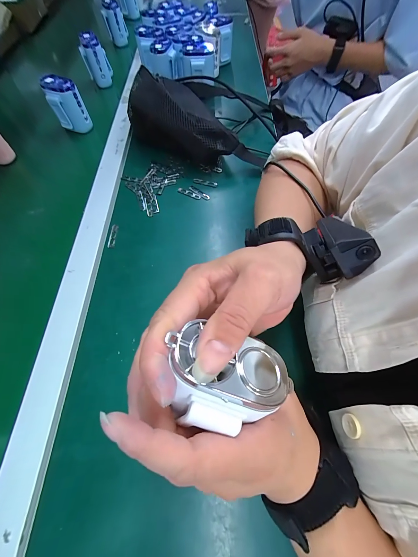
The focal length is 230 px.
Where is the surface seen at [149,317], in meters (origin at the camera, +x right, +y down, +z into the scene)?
(-0.077, 0.050, 0.300)

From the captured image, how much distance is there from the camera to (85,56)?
544mm

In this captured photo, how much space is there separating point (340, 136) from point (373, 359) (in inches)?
8.45

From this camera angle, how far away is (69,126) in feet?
1.566

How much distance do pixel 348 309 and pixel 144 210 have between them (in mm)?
327

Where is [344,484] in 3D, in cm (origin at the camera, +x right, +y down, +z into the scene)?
(8.9, 13.5, 15.2)

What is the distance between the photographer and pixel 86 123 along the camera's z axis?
0.478 metres

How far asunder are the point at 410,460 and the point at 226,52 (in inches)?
32.08

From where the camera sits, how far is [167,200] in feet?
1.288

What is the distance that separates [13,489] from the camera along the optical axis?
221mm

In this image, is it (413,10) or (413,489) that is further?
(413,10)

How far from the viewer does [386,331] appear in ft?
0.510

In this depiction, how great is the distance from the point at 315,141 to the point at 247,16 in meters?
0.869

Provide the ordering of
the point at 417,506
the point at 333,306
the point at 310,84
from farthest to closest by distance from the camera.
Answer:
the point at 310,84, the point at 333,306, the point at 417,506

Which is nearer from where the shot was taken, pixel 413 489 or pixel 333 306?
pixel 413 489

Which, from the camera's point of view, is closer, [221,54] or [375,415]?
[375,415]

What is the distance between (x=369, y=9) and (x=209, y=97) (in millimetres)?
400

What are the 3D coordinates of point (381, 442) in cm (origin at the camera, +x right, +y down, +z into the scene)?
(10.7, 10.2, 14.4)

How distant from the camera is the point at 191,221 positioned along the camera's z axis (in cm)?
37.0

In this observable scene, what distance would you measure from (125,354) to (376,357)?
247 mm

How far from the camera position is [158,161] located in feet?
1.447

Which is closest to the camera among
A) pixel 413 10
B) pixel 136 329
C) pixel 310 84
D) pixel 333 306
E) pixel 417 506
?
pixel 417 506

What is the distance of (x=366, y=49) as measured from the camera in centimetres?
55.7
